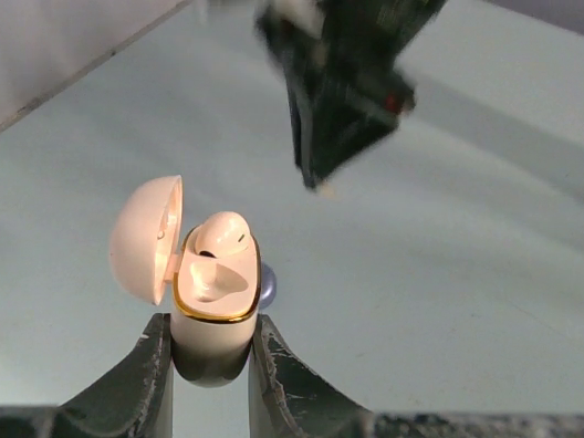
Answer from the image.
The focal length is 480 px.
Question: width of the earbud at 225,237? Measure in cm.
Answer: 1.6

